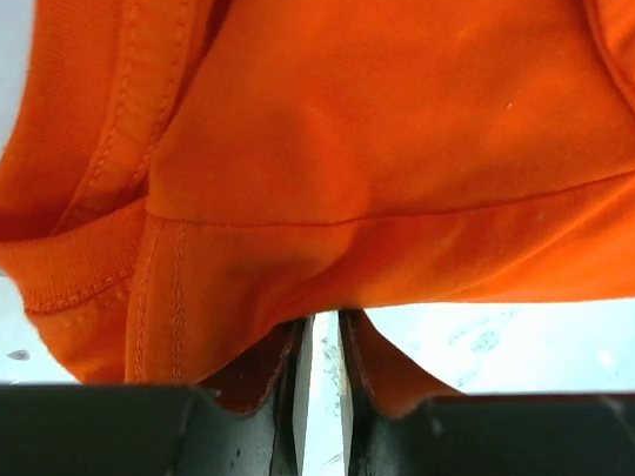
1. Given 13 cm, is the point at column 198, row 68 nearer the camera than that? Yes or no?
yes
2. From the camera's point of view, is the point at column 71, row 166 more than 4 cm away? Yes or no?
yes
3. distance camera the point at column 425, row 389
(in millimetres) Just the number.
76
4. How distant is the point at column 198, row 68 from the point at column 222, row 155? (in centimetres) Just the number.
2.0
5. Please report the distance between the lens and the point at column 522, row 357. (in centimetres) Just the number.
19.4
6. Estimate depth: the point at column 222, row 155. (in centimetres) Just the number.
11.1
